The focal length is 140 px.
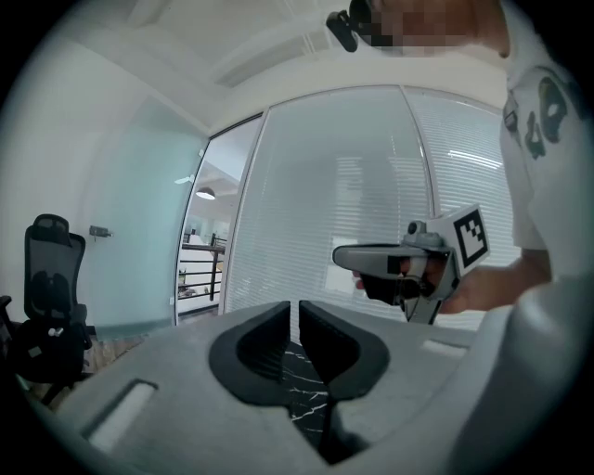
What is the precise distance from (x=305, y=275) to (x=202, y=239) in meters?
2.744

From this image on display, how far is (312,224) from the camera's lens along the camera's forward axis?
0.699 meters

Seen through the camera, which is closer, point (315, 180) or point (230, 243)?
point (315, 180)

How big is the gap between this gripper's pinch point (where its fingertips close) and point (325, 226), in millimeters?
583

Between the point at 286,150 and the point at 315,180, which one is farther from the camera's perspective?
the point at 286,150

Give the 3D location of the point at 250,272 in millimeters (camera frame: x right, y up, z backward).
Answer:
(-278, -231, -807)

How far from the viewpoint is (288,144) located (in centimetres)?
85.3

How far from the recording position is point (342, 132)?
2.324 feet

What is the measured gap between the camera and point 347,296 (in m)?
0.576

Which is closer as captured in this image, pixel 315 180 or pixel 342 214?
pixel 342 214

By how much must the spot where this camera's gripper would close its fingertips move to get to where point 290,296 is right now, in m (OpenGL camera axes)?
(-0.040, -0.268, -0.575)

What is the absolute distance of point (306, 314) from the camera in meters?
0.091

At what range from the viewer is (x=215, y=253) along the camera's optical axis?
201.5 cm

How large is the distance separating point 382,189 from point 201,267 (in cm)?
232.4

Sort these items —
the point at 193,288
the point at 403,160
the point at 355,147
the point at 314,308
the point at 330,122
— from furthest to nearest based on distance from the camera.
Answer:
1. the point at 193,288
2. the point at 330,122
3. the point at 355,147
4. the point at 403,160
5. the point at 314,308

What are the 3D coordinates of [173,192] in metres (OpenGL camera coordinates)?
(-1.323, 0.449, -1.190)

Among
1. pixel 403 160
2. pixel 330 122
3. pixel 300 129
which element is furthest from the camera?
pixel 300 129

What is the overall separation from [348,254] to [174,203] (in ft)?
5.866

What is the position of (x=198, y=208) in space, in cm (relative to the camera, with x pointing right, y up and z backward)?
(-202.2, 53.5, -253.2)

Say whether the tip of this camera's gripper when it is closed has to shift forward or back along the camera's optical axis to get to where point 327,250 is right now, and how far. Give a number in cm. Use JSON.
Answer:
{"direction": "forward", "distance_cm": 53.9}

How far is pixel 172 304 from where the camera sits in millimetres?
1229

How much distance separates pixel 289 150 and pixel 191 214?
8.472 feet

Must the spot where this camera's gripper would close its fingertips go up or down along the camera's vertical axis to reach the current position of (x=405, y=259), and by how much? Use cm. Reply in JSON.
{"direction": "up", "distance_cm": 2.4}

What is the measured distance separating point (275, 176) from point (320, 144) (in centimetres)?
34.4

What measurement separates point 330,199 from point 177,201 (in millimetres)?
1604

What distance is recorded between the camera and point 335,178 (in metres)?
0.686

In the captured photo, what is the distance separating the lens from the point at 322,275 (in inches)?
25.13
